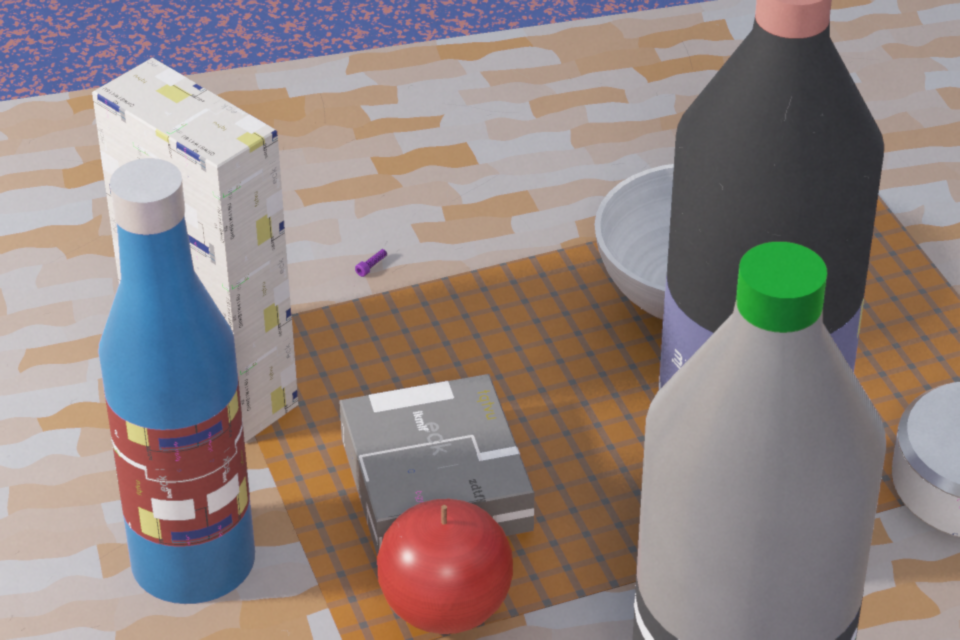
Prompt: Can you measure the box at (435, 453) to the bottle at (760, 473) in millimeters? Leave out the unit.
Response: 339

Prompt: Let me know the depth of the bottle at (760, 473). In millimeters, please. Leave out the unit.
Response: 819

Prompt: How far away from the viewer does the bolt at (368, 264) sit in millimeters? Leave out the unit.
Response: 1280

